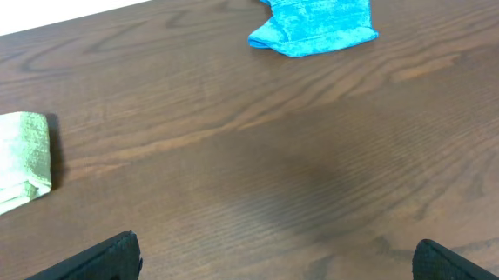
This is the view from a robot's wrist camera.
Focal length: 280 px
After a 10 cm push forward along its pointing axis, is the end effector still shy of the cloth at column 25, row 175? Yes
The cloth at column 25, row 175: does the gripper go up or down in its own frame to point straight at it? Down
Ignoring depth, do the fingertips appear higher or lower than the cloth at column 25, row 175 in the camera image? Lower
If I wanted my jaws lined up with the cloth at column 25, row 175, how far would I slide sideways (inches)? Left by 10.7 in
